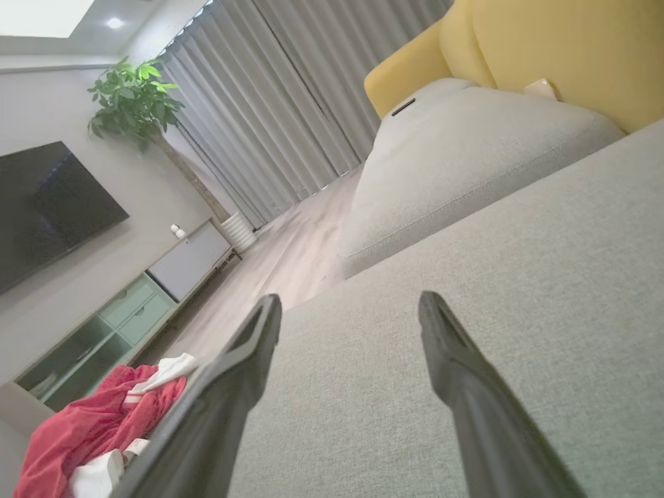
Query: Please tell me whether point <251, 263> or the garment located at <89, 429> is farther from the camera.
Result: Depth comparison of point <251, 263> and the garment located at <89, 429>: the farther is point <251, 263>.
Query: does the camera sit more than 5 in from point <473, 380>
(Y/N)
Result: N
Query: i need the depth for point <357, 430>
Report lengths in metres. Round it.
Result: Looking through the camera, point <357, 430> is about 0.24 m away.
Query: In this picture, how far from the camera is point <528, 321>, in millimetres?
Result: Looking through the camera, point <528, 321> is about 227 mm away.
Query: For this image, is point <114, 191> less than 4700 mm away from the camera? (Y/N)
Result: Y
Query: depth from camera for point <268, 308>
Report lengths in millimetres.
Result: Relative to the camera, point <268, 308> sits at a depth of 101 mm.
